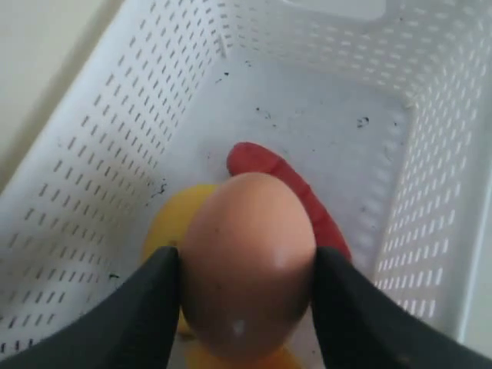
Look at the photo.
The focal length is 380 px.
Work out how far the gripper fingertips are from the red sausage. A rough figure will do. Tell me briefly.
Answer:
Looks like 86mm.
